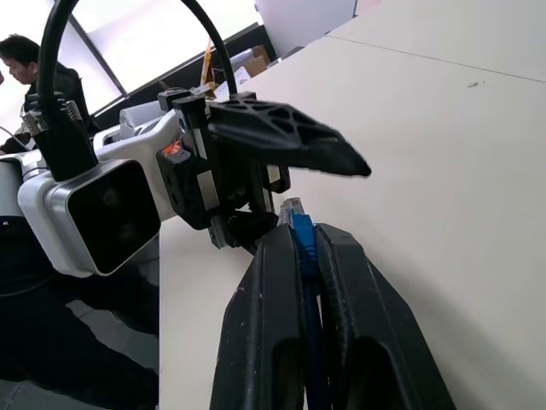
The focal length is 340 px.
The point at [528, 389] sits 14.1 cm from the camera.
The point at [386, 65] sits 42.2 cm from the camera.
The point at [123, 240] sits 15.4 cm from the camera.
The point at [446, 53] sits 38.5 cm from the camera.
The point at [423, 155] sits 26.9 cm from the camera.
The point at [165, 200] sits 19.0 cm from the camera.
